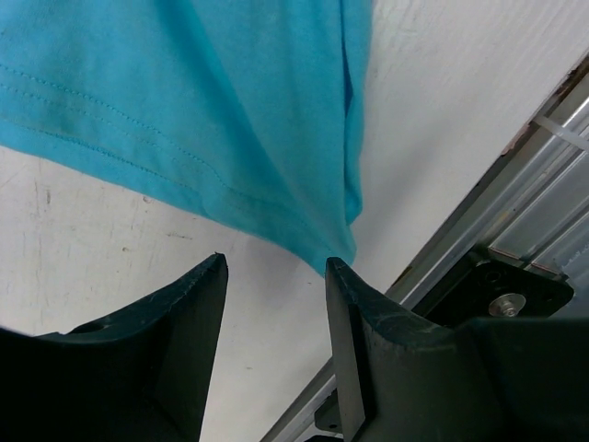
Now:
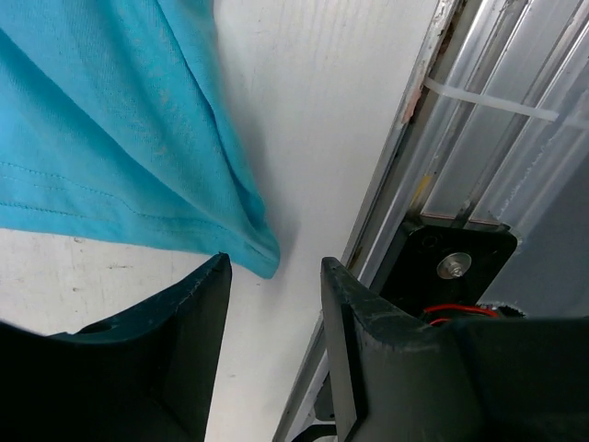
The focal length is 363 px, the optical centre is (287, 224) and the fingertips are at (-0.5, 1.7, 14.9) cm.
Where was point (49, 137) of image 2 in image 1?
[168, 89]
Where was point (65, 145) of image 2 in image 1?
[183, 100]
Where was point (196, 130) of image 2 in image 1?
[326, 114]
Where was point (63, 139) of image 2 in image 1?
[183, 94]
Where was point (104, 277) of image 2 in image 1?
[159, 243]
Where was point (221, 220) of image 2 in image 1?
[308, 212]
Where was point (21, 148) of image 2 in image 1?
[129, 92]
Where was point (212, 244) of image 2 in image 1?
[282, 233]
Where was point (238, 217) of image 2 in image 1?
[332, 212]
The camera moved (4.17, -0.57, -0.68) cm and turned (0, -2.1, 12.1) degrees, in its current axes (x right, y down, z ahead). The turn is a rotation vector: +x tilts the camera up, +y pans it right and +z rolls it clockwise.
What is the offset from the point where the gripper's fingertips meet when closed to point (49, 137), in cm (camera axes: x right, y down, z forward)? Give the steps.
In image 1: (168, 89)
Lens distortion: small
With the camera's turn undone = (168, 89) rotated by (0, 2.1, -12.1) degrees = (157, 117)
Shift in x = 157 - 49 = 108 px
Pixels from centre = 157 - 287 = -130 px
Depth = (focal length · move right - pixels from centre · move ahead) / shift = (363 · 4.17 - (-130) · (-0.68)) / 108 = (1513.71 - 88.4) / 108 = 1425.31 / 108 = 13.2 cm
Right of the camera = (x - centre x) · depth / focal length = (49 - 287) · 13.2 / 363 = -8.7 cm
Down from the camera = (y - centre y) · depth / focal length = (137 - 224) · 13.2 / 363 = -3.2 cm
Offset = (right, down, depth) - fingertips = (-8.7, -3.2, 13.2) - (-0.5, 1.7, 14.9) = (-8.2, -4.9, -1.7) cm
Between the fingers? no
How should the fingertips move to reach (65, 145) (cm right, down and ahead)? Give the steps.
In image 1: (183, 100)
Lens distortion: small
With the camera's turn undone = (183, 100) rotated by (0, 2.1, -12.1) degrees = (174, 124)
Shift in x = 174 - 65 = 109 px
Pixels from centre = 174 - 287 = -113 px
Depth = (focal length · move right - pixels from centre · move ahead) / shift = (363 · 4.17 - (-113) · (-0.68)) / 109 = (1513.71 - 76.84) / 109 = 1436.87 / 109 = 13.2 cm
Right of the camera = (x - centre x) · depth / focal length = (65 - 287) · 13.2 / 363 = -8.1 cm
Down from the camera = (y - centre y) · depth / focal length = (145 - 224) · 13.2 / 363 = -2.9 cm
Offset = (right, down, depth) - fingertips = (-8.1, -2.9, 13.2) - (-0.5, 1.7, 14.9) = (-7.6, -4.6, -1.7) cm
Between the fingers? no
